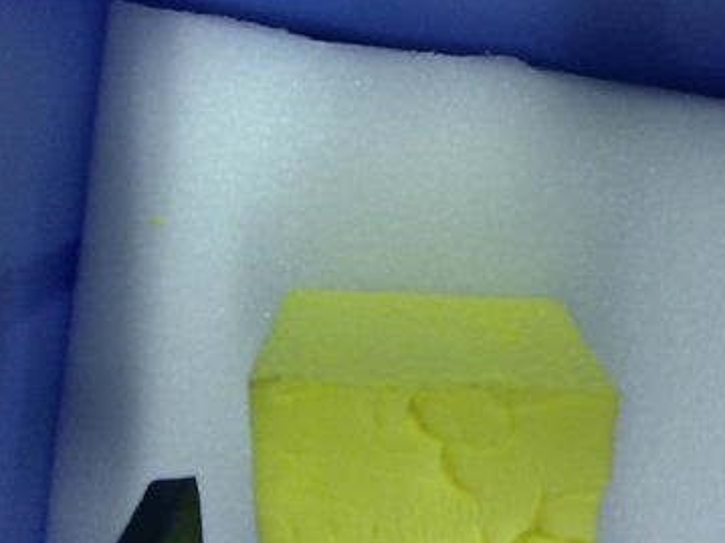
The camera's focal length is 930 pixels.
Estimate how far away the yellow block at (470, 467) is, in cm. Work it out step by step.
True size ≈ 5.5 cm
Edges: (255, 467), (610, 467)
Apparent size = 610 − 255 = 355 px
Depth = focal length × true size ÷ apparent size = 930 × 5.5 ÷ 355 = 14.4 cm
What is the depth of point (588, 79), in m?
0.202
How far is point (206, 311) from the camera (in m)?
0.202
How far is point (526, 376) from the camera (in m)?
0.147
